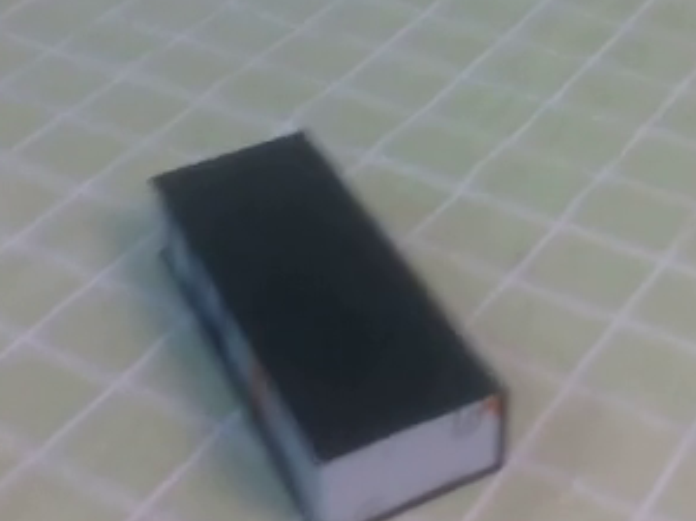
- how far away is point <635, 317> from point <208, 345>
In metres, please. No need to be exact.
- 0.16 metres.
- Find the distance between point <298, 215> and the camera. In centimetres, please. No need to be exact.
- 55 centimetres.
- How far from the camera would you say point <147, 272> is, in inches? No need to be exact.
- 23 inches.
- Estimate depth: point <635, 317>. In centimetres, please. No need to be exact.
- 55 centimetres.
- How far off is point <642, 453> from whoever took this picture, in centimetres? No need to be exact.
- 49 centimetres.
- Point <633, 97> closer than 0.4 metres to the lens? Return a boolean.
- False
